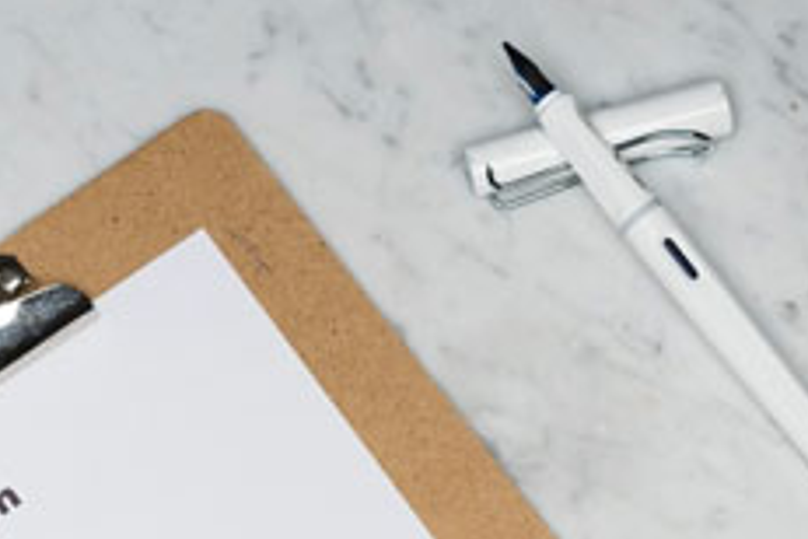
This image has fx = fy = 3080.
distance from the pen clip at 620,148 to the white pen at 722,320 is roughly 4.9 cm
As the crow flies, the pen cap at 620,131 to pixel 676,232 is 2.8 cm.
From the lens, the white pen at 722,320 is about 70.9 cm away.
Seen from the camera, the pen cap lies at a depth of 71.5 cm.
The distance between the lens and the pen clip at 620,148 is 72.0 cm.
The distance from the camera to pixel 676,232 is 71.1 cm.
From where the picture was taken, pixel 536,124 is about 72.4 cm away.
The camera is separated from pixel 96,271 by 71.4 cm.
